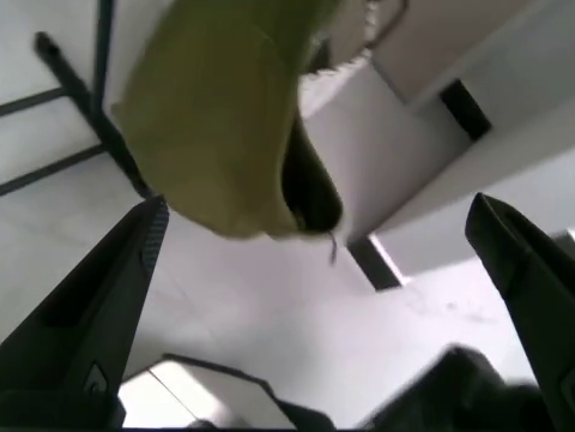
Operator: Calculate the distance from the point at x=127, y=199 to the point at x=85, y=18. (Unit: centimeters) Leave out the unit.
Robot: 46.2
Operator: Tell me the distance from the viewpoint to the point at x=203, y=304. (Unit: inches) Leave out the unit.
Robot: 32.0
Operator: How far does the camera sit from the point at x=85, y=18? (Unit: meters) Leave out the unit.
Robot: 0.909
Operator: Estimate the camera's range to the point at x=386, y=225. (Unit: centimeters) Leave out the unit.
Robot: 99.4
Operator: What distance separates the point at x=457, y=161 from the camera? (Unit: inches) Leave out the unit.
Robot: 51.7
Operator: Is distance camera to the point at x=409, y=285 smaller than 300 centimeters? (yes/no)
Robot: yes
